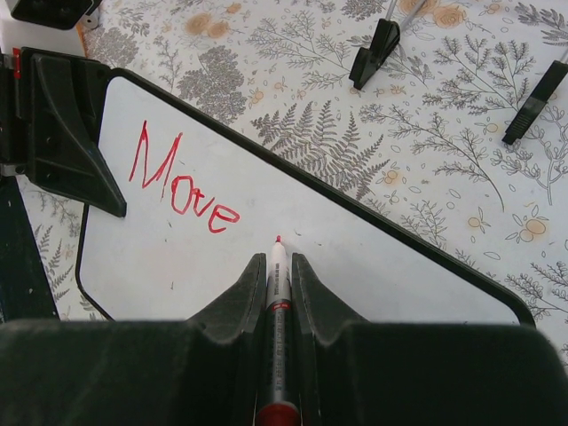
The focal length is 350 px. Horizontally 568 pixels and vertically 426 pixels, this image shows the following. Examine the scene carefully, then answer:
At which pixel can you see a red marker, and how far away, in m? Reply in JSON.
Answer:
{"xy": [278, 284], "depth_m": 0.122}

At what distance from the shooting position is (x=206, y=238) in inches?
9.00

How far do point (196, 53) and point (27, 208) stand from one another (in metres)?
0.303

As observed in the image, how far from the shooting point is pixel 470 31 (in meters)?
0.342

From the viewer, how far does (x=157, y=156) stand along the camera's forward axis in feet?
0.772

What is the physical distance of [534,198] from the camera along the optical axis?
0.889 ft

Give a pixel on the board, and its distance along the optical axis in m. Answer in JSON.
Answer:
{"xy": [355, 266], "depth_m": 0.183}

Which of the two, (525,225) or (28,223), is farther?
(28,223)

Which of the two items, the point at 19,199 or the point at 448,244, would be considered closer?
the point at 448,244

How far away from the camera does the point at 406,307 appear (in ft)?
0.570

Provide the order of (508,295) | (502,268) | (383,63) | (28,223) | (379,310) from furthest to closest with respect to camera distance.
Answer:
(28,223)
(383,63)
(502,268)
(379,310)
(508,295)

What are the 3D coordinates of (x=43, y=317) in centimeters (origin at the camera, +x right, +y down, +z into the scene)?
(-26.9, 11.2, 38.6)

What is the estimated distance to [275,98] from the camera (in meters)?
0.390

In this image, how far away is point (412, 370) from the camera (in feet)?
0.118

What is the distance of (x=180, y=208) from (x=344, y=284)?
4.75 inches

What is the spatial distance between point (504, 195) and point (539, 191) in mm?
24

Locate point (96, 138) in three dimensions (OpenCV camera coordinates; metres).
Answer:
(-0.143, -0.060, 0.263)

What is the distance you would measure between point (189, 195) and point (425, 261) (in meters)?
0.148

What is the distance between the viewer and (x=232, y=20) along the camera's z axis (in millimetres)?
460
